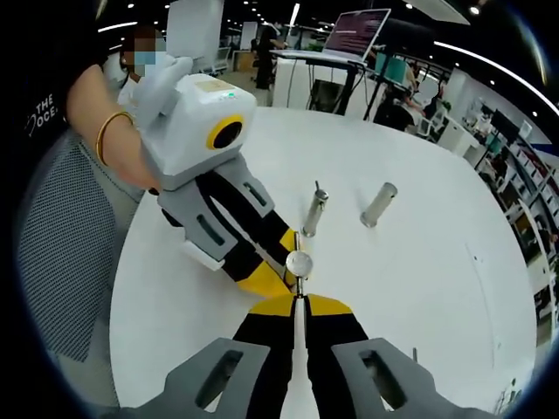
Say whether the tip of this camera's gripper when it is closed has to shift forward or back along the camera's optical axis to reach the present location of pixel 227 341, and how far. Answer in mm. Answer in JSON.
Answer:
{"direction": "back", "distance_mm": 72}

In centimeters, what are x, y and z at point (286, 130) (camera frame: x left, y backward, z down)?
(1.0, -36.5, -17.6)

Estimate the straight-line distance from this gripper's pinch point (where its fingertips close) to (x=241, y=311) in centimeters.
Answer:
6.3

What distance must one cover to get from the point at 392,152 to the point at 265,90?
10.547 feet

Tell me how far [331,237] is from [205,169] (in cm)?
15.6

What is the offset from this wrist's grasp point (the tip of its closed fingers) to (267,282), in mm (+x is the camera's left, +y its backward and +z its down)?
(21, -2, -12)

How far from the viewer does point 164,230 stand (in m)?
0.186

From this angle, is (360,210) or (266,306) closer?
(266,306)

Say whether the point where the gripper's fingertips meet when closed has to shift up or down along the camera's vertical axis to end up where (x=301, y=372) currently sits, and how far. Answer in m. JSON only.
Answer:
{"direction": "down", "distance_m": 0.080}

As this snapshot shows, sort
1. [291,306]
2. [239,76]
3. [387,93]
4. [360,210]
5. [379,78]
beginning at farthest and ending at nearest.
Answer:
[239,76], [387,93], [379,78], [360,210], [291,306]

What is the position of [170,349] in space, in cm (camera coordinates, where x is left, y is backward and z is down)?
(11.3, -10.9, 12.8)

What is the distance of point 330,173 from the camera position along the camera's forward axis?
0.956 ft

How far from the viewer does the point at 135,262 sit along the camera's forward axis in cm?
15.3

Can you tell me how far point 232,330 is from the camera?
0.450 feet

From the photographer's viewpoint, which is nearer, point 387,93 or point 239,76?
point 387,93

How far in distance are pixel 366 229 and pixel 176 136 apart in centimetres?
22.9

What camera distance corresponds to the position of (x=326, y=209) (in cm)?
24.1

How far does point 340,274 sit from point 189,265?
0.529 ft

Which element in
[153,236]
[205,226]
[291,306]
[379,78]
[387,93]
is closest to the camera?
[291,306]

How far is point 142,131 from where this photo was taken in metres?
0.078

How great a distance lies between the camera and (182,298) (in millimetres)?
145

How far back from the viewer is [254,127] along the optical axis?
35.7 centimetres

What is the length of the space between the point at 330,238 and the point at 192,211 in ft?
0.510

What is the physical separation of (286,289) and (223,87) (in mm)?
145

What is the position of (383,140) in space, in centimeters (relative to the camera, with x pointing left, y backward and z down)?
(-24.8, -42.3, -19.4)

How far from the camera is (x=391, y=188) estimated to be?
19.0 centimetres

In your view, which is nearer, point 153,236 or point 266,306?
point 266,306
